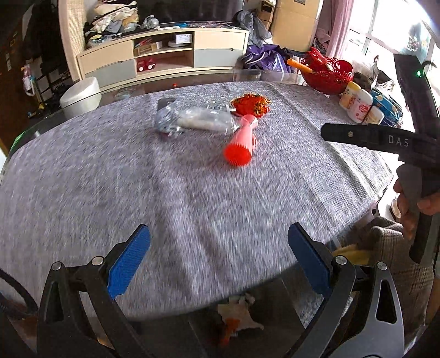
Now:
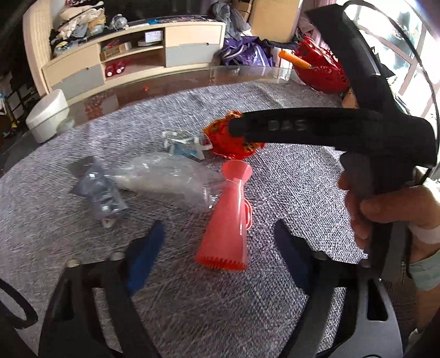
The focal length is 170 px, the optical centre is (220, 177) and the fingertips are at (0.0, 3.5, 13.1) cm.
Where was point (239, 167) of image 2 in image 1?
[250, 118]
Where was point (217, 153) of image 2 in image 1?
[238, 114]
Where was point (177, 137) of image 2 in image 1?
[214, 105]
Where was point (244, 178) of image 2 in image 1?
[253, 124]
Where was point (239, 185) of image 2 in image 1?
[250, 125]
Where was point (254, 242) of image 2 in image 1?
[257, 157]
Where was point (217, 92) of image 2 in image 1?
[240, 85]
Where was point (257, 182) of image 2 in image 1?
[261, 132]
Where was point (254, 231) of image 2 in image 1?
[257, 152]
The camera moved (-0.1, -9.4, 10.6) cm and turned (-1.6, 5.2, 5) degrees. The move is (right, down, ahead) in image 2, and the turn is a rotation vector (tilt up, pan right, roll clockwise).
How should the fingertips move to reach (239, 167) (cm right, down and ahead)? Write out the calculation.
Same point in image 1: (250, 118)
Lens distortion: too large to triangulate
Estimated depth ≈ 14.8 cm
Right of the camera = (x - centre x) · depth / focal length = (239 - 220) · 14.8 / 170 = 1.7 cm
Down from the camera = (y - centre y) · depth / focal length = (167 - 177) · 14.8 / 170 = -0.9 cm
From the fingertips = (right, down, depth) - fingertips = (1.7, -0.9, 14.8) - (0.0, 3.5, 13.1) = (1.7, -4.4, 1.7) cm
Between the fingers? no
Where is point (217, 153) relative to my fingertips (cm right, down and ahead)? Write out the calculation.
Same point in image 1: (238, 114)
Lens distortion: too large to triangulate
Estimated depth ≈ 17.7 cm
Right of the camera = (x - centre x) · depth / focal length = (217 - 220) · 17.7 / 170 = -0.3 cm
Down from the camera = (y - centre y) · depth / focal length = (153 - 177) · 17.7 / 170 = -2.5 cm
From the fingertips = (right, down, depth) - fingertips = (-0.3, -2.5, 17.7) - (0.0, 3.5, 13.1) = (-0.3, -6.0, 4.6) cm
Between the fingers? no
